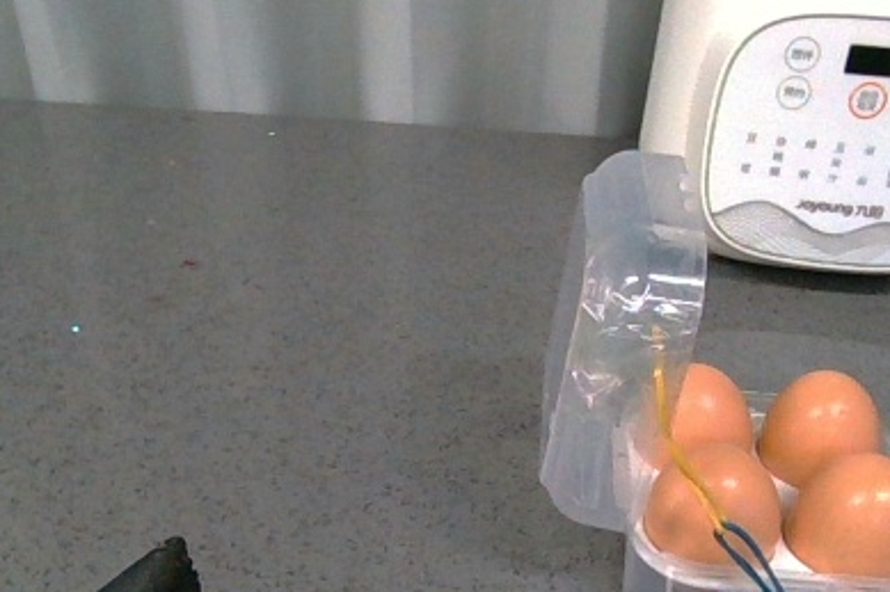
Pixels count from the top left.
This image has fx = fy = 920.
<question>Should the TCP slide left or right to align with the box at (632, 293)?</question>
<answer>Right</answer>
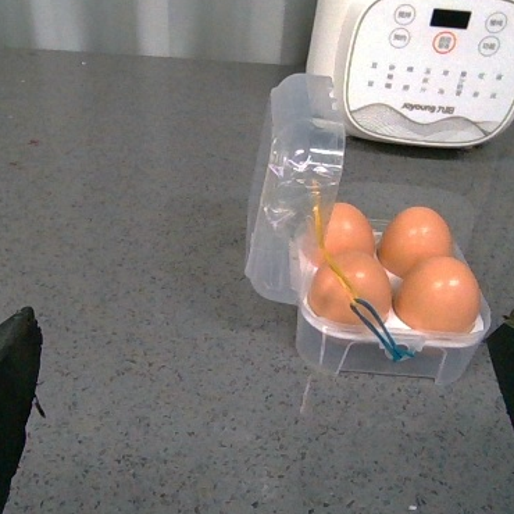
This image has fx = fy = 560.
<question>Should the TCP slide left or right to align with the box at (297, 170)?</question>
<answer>Right</answer>
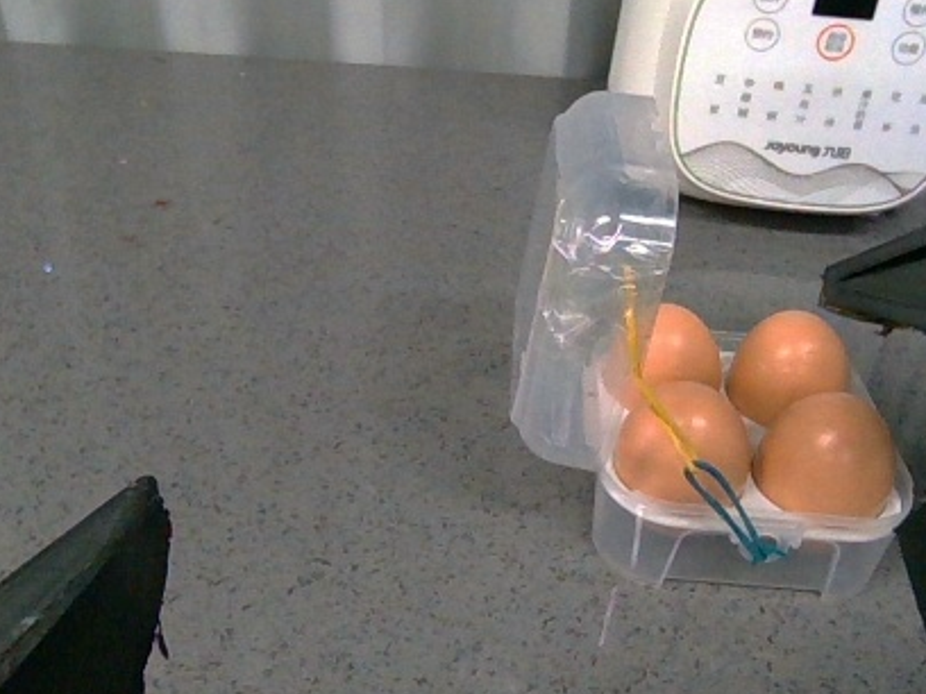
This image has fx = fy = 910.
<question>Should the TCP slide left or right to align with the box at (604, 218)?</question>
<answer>Right</answer>
